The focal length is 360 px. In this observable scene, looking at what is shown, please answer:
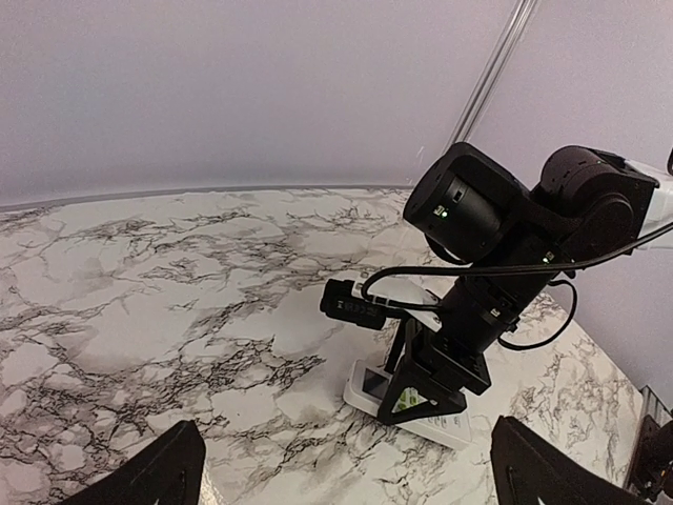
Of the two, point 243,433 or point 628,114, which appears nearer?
point 243,433

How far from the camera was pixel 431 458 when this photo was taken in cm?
30.0

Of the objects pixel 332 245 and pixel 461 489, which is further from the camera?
pixel 332 245

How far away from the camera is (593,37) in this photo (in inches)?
20.90

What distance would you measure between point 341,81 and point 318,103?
5.7 cm

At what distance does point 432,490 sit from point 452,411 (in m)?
0.090

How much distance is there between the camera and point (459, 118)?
800 millimetres

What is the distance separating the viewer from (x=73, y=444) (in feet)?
0.628

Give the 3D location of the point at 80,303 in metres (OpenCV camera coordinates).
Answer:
(-0.262, 0.043, 0.286)

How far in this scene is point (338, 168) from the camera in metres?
0.691

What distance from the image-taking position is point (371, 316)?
0.901ft

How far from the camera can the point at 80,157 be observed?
1.257ft

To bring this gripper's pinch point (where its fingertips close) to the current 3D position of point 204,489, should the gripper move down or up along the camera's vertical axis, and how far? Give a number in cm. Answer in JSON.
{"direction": "down", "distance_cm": 11.8}

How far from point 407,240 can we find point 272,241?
252mm

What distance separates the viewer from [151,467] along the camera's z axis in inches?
2.57

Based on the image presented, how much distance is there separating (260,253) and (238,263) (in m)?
0.039

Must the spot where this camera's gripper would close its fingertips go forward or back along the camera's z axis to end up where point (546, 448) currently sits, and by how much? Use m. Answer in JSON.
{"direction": "back", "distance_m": 0.025}

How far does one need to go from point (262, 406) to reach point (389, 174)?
2.042 ft

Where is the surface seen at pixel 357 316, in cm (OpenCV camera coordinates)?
(1.1, 4.4, 27.4)

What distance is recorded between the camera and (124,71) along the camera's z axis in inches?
13.86

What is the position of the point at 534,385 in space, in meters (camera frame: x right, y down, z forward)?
(0.271, 0.177, 0.431)

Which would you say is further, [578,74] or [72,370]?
[578,74]

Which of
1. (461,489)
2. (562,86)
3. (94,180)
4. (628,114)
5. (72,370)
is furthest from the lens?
(562,86)

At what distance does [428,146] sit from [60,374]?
82.0 cm

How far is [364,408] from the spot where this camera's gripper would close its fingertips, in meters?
0.226

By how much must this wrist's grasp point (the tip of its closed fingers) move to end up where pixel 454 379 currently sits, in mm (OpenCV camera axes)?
(82, 36, 153)

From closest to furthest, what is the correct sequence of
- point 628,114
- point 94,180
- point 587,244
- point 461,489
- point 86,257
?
1. point 587,244
2. point 461,489
3. point 86,257
4. point 94,180
5. point 628,114
